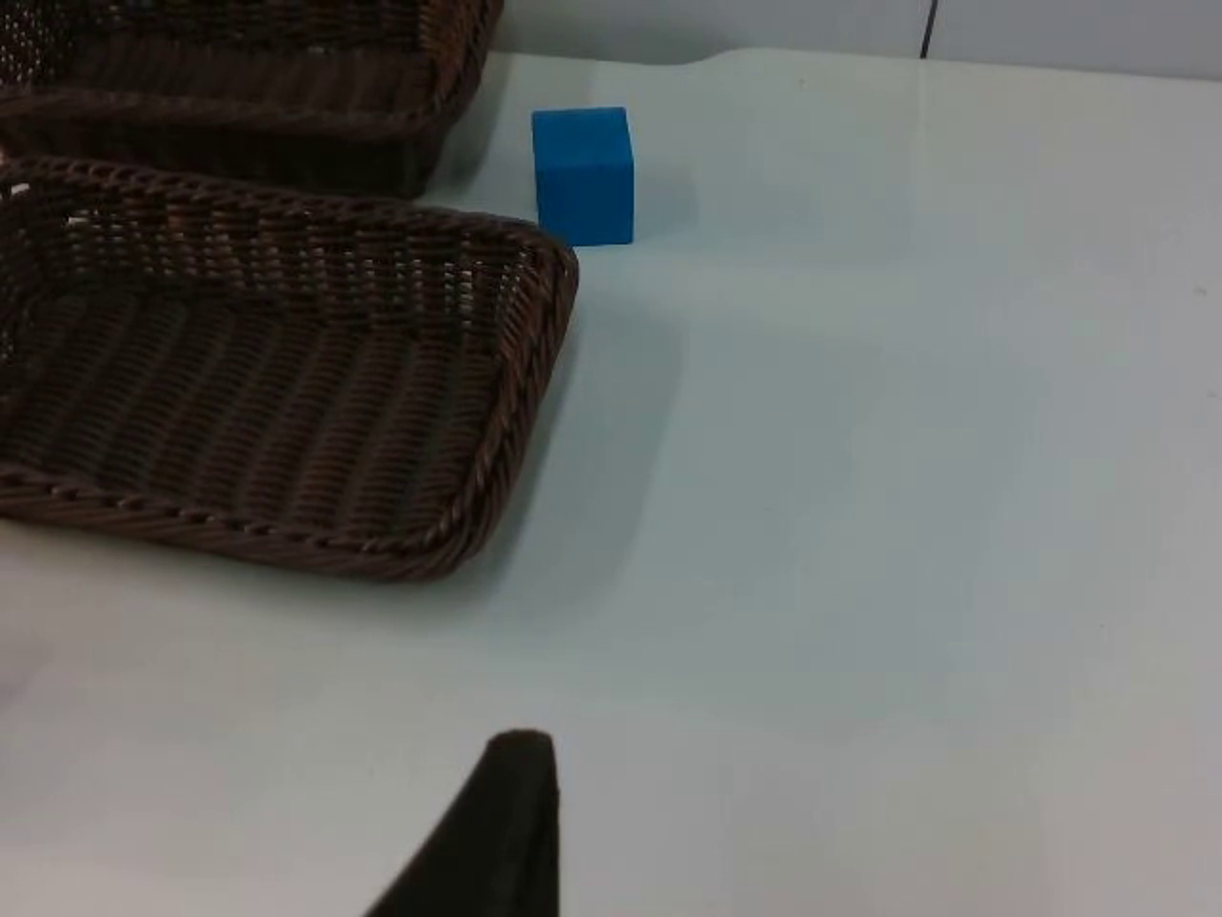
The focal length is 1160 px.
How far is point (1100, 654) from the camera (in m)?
0.445
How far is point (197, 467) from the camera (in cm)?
48.9
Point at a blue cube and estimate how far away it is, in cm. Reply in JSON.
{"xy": [583, 172], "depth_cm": 57.1}
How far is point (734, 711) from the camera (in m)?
0.430
